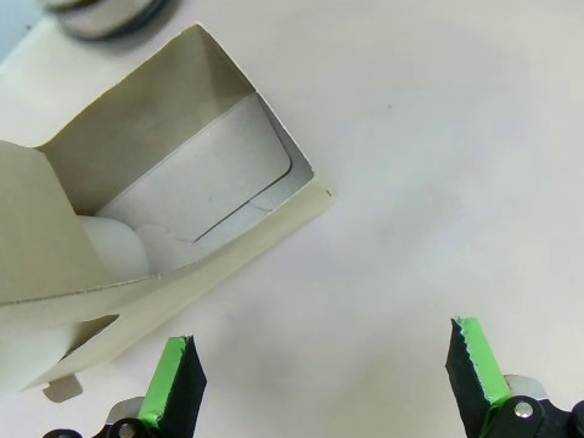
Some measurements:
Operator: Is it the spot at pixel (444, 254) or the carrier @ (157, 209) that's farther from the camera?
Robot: As for the spot at pixel (444, 254) and the carrier @ (157, 209), the farther away is the carrier @ (157, 209).
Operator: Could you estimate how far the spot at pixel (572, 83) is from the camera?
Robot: The spot at pixel (572, 83) appears at a camera distance of 0.22 m.
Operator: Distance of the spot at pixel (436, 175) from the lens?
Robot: The spot at pixel (436, 175) is at a depth of 0.23 m.
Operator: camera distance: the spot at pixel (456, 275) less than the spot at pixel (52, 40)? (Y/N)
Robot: Y
